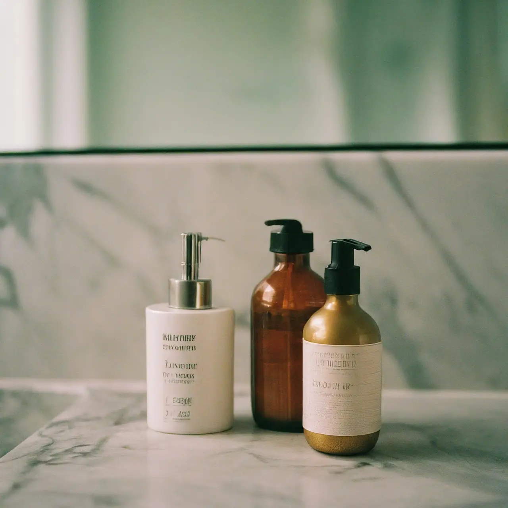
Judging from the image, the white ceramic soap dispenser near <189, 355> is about 17.9 centimeters long.
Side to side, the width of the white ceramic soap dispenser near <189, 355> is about 7.8 centimeters.
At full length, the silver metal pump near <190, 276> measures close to 6.9 centimeters.
